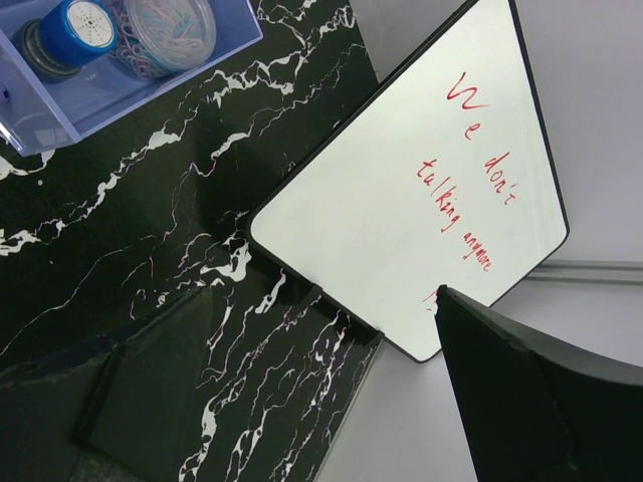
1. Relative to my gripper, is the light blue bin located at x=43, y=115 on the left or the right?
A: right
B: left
B
